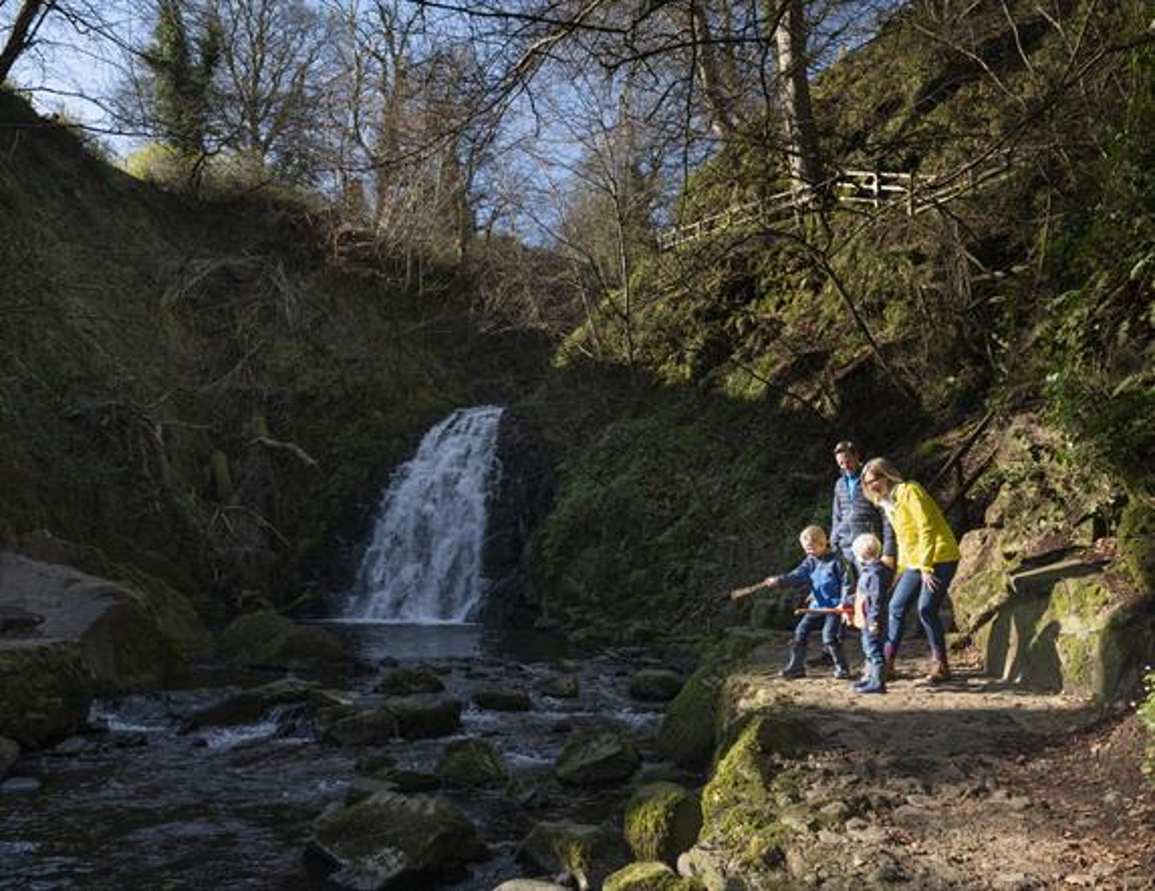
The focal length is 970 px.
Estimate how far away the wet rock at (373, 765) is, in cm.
797.7
